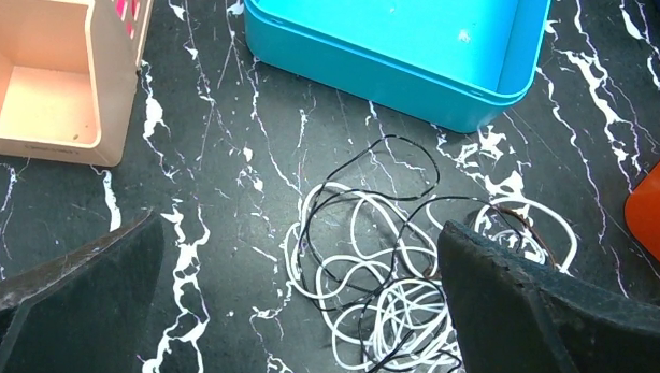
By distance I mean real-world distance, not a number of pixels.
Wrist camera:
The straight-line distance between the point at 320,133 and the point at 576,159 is seven inches.
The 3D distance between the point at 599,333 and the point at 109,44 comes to ten inches.
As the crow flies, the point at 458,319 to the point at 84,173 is ten inches.
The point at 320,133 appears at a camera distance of twelve inches.
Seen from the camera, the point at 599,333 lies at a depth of three inches.
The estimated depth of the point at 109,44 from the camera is ten inches.
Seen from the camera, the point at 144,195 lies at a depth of eleven inches.
